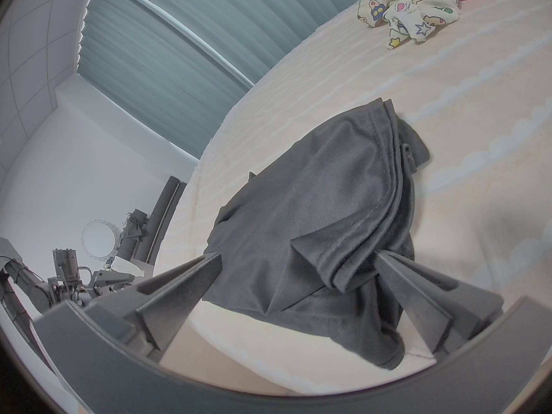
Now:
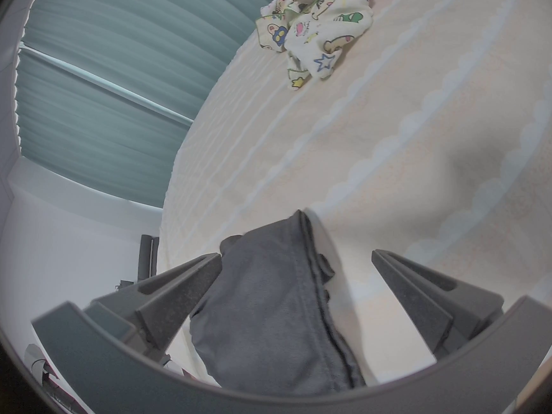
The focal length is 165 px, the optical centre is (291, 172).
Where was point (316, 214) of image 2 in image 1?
[409, 120]
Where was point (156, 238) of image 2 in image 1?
[183, 183]
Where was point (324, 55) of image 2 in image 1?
[424, 23]
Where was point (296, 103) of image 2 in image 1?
[390, 56]
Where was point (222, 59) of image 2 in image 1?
[297, 34]
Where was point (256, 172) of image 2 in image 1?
[342, 99]
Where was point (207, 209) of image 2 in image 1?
[268, 137]
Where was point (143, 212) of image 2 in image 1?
[179, 156]
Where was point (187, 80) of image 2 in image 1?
[259, 45]
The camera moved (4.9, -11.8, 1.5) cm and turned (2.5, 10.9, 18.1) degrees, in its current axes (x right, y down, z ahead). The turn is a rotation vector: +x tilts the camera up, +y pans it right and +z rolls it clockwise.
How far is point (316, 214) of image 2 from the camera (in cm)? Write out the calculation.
Same point in image 1: (409, 120)
Lens distortion: too large to triangulate
Depth ≈ 15.1 cm
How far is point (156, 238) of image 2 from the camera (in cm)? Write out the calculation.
Same point in image 1: (183, 183)
Lens distortion: too large to triangulate
Depth ≈ 175.7 cm
